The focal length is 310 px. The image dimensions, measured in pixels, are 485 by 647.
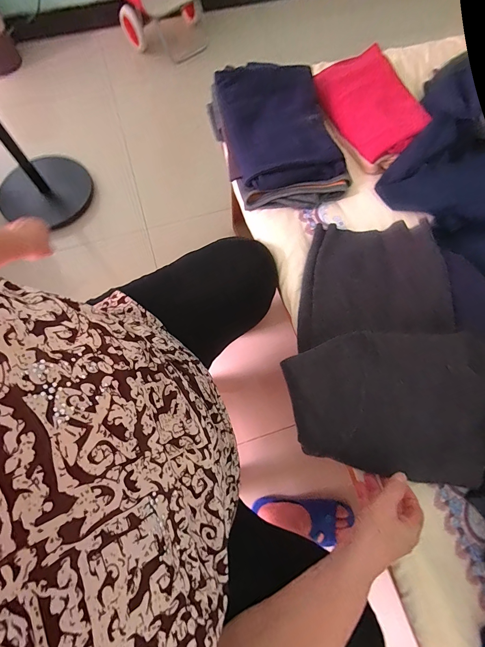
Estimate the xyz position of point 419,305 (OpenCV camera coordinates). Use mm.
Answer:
(292, -29, 507)

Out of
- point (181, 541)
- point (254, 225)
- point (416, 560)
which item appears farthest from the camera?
point (254, 225)

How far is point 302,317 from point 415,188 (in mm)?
366

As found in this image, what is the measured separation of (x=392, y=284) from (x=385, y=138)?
0.32 meters

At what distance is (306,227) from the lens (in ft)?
2.01

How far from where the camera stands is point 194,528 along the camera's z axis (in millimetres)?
247

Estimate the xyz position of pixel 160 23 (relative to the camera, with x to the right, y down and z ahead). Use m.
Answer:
(-0.382, -1.398, 1.438)

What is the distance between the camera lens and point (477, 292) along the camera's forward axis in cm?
49.4

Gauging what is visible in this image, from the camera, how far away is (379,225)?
0.61 metres

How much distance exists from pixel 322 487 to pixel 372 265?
607 mm

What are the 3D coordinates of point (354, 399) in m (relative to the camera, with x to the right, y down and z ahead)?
(0.166, 0.113, 0.458)

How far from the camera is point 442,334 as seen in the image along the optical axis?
0.48m

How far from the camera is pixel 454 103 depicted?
2.156ft

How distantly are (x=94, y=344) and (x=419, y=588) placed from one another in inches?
21.32

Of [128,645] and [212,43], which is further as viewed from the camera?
[212,43]

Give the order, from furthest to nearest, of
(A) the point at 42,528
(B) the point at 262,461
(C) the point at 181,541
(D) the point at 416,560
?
(B) the point at 262,461
(D) the point at 416,560
(C) the point at 181,541
(A) the point at 42,528

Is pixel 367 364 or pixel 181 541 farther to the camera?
pixel 367 364

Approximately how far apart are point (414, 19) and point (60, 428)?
253.9cm

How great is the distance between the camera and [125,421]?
0.761 feet

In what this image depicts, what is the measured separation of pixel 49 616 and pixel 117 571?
0.126 feet

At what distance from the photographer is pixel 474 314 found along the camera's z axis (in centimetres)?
48.3

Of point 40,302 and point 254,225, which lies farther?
point 254,225

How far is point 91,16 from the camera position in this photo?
4.659 feet
